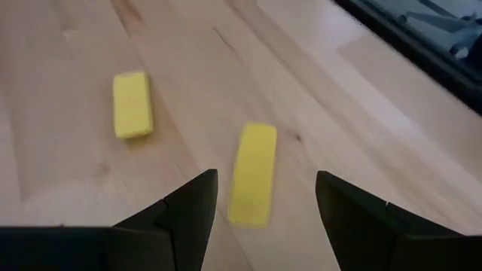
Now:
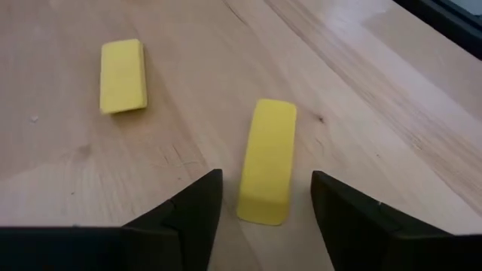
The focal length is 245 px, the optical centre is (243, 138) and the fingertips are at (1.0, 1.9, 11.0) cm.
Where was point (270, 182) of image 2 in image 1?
[254, 192]
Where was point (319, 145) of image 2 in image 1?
[296, 160]
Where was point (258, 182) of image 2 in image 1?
[245, 191]
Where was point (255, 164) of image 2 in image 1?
[243, 176]
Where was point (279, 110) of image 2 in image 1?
[263, 132]
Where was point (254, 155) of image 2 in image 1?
[242, 169]
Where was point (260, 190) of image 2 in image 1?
[247, 197]
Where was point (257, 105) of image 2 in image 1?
[245, 127]
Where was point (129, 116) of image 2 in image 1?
[139, 140]
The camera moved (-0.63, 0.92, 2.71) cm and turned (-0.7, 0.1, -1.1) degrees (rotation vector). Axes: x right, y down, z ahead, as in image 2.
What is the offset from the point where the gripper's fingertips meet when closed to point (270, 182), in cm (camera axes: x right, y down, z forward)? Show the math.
Match in image 1: (254, 192)
Lens distortion: small
Without the rotation = (254, 192) rotated by (0.7, -0.1, 1.1) degrees = (253, 189)
Parallax in x = 253 − 270 = -17 px
Pixels from centre = 253 − 243 = 10 px
Depth = (focal length × move right − pixels from centre × move ahead) / parallax = (245 × (-0.63) − 10 × 2.71) / (-17) = (-154.35 − 27.1) / (-17) = -181.45 / (-17) = 10.7 cm
Right of the camera = (x − centre x) × depth / focal length = (270 − 243) × 10.7 / 245 = 1.2 cm
Down from the camera = (y − centre y) × depth / focal length = (182 − 138) × 10.7 / 245 = 1.9 cm
From the fingertips = (right, down, depth) − fingertips = (1.2, 1.9, 10.7) − (1.0, 1.9, 11.0) = (0.2, 0.0, -0.3) cm
Between the fingers? yes
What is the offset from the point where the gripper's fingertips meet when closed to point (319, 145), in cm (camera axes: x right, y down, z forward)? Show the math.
Match in image 1: (296, 160)
Lens distortion: small
Without the rotation = (296, 160) rotated by (0.7, -0.1, 1.1) degrees = (295, 158)
Parallax in x = 295 − 319 = -24 px
Pixels from centre = 295 − 243 = 52 px
Depth = (focal length × move right − pixels from centre × move ahead) / parallax = (245 × (-0.63) − 52 × 2.71) / (-24) = (-154.35 − 140.92) / (-24) = -295.27 / (-24) = 12.3 cm
Right of the camera = (x − centre x) × depth / focal length = (319 − 243) × 12.3 / 245 = 3.8 cm
Down from the camera = (y − centre y) × depth / focal length = (145 − 138) × 12.3 / 245 = 0.4 cm
From the fingertips = (right, down, depth) − fingertips = (3.8, 0.4, 12.3) − (1.0, 1.9, 11.0) = (2.8, -1.5, 1.3) cm
Between the fingers? no
